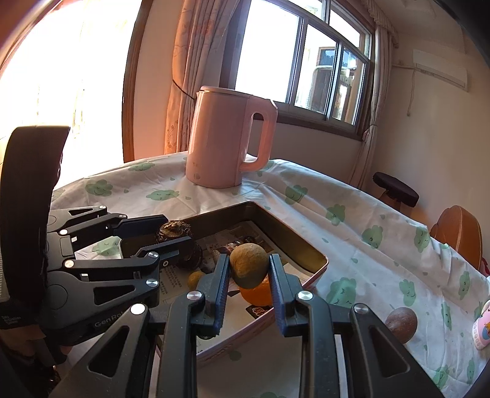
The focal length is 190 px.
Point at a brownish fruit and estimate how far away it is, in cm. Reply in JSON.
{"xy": [249, 260], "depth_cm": 10.6}
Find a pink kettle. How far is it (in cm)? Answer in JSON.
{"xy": [223, 114], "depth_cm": 33.0}
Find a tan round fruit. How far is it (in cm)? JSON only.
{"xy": [193, 279], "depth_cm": 17.7}
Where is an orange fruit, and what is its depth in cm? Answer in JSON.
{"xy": [259, 296], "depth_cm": 17.0}
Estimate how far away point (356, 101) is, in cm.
162.7
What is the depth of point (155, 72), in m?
0.677
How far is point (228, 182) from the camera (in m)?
0.409
